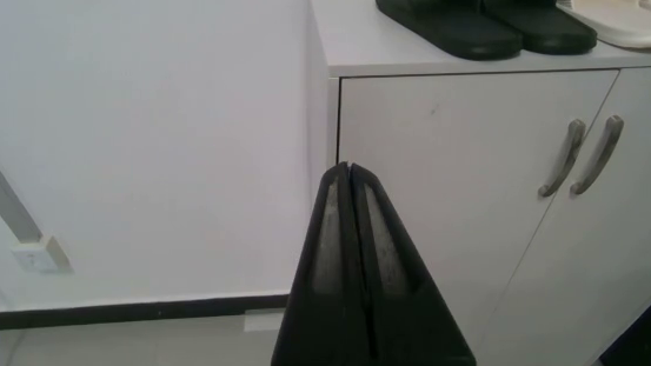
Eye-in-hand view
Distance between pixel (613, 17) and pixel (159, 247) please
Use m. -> 0.697 m
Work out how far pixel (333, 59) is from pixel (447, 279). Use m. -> 0.292 m
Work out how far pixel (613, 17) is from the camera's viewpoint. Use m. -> 0.326 m
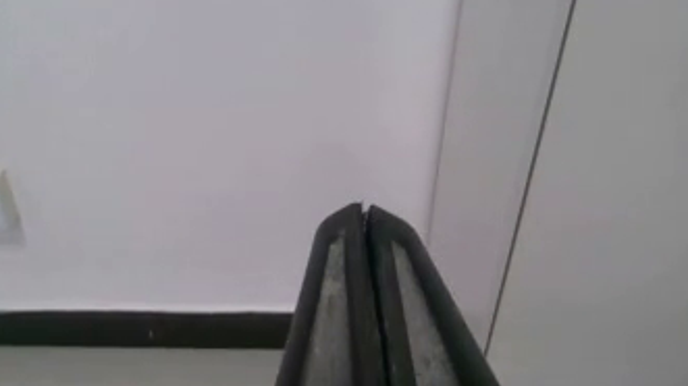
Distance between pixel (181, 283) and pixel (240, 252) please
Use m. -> 0.082 m
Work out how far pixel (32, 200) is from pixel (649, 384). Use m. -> 0.621 m
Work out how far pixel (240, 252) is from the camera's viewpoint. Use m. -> 0.754 m
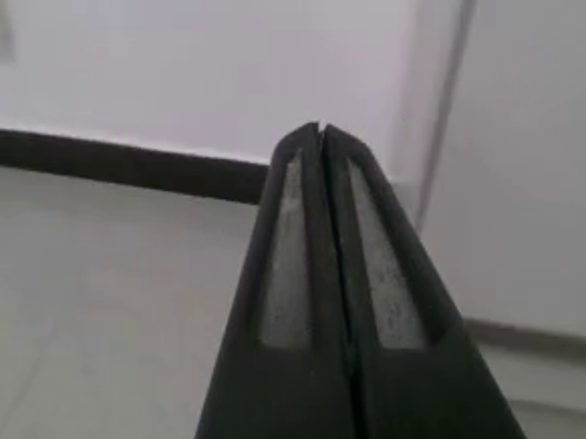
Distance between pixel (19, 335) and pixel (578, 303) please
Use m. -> 0.536 m
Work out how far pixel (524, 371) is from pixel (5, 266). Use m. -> 0.563 m
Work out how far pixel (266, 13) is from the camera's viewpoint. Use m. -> 0.652 m
